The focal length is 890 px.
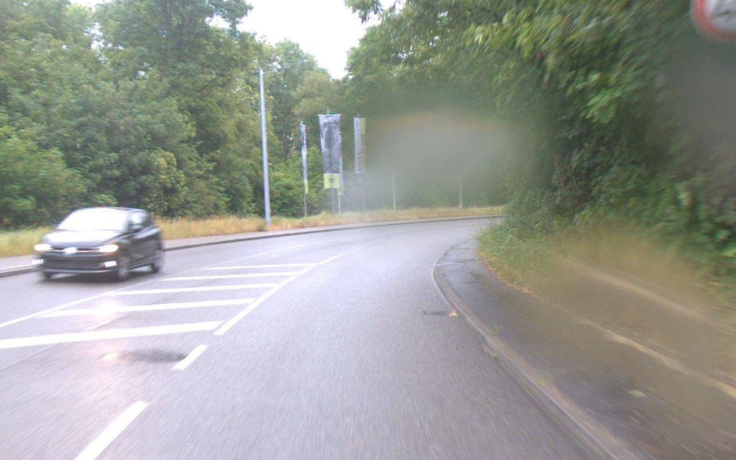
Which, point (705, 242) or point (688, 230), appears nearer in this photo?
point (705, 242)

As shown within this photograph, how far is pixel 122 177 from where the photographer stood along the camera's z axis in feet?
136

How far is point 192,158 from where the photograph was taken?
4957 centimetres

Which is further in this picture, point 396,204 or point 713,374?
point 396,204

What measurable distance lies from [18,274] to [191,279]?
383cm

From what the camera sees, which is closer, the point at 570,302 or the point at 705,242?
the point at 705,242

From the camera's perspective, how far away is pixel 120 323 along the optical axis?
11513mm

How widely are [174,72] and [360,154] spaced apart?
21421 mm

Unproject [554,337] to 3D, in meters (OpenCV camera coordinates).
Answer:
(2.06, 1.14, 9.98)

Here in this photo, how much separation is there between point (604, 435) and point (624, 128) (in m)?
7.94

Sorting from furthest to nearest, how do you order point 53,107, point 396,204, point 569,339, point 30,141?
point 396,204, point 53,107, point 30,141, point 569,339

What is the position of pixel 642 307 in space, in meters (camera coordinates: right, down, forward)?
(2.93, 0.79, 9.63)

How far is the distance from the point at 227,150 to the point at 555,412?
167 feet

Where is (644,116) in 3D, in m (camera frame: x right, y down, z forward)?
(3.85, -1.51, 12.58)

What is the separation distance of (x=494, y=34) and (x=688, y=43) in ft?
8.61

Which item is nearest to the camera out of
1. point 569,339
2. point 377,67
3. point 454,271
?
point 569,339

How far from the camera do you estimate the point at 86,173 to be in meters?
39.6

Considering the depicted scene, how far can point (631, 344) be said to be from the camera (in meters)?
9.29

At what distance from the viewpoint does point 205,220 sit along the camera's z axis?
45203mm

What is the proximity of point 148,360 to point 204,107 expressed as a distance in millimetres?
44214

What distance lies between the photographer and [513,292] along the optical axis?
1530cm

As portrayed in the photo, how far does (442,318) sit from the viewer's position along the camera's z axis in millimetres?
12833

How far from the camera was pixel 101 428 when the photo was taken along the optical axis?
613cm
